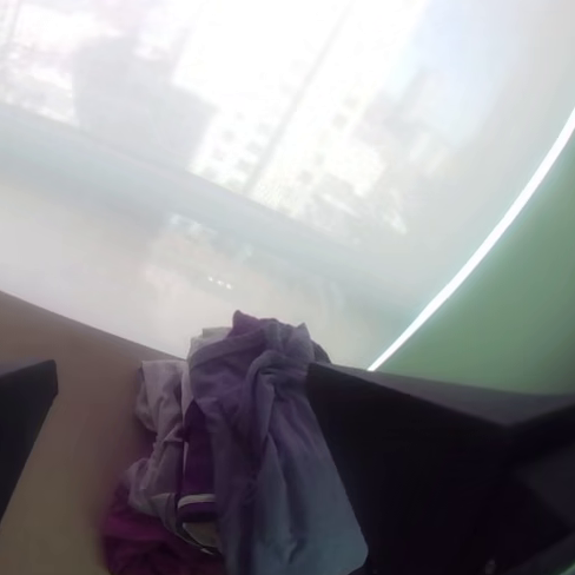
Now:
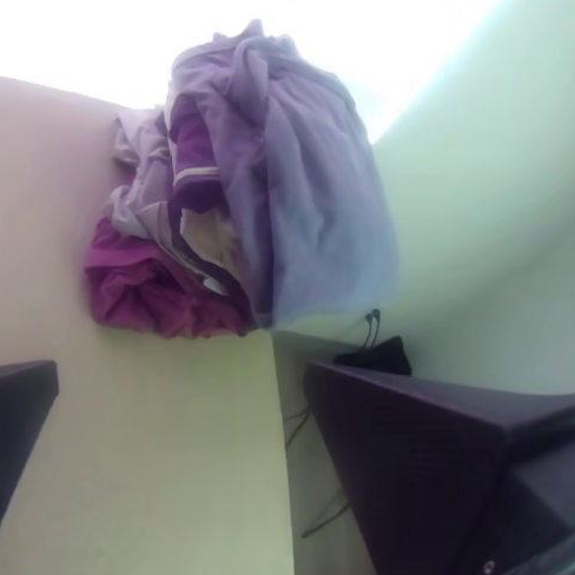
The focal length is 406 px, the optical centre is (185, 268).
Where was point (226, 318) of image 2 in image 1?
[216, 574]
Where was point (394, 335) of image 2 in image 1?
hidden
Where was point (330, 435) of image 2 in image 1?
on the gripper
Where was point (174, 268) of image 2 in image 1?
[176, 543]
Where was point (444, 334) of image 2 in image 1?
hidden
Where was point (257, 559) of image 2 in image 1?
out of view
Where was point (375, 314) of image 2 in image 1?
hidden
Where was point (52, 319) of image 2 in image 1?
[75, 570]
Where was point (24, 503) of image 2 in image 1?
out of view
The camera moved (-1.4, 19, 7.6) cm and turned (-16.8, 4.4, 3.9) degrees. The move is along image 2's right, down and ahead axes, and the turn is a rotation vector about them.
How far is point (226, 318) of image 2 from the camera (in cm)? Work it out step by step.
In image 1: (216, 574)
Lens distortion: too large to triangulate
Estimated depth ≈ 40.3 cm
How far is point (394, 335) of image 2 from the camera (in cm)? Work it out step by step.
In image 1: hidden, so can't triangulate
Estimated depth ≈ 151.0 cm
